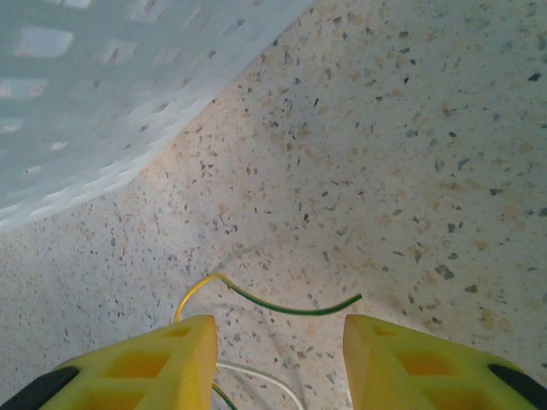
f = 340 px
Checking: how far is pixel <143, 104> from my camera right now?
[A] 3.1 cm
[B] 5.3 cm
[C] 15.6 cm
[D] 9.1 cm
[D] 9.1 cm
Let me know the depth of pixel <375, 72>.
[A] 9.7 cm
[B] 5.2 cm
[A] 9.7 cm
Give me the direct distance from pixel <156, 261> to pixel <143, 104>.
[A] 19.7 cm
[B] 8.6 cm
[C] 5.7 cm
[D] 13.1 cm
[B] 8.6 cm
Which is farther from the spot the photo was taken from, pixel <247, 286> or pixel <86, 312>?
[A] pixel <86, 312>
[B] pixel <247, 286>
[A] pixel <86, 312>
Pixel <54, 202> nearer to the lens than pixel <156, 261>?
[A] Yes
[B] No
[A] Yes
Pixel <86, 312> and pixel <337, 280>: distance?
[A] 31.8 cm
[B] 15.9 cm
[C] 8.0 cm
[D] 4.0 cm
[B] 15.9 cm
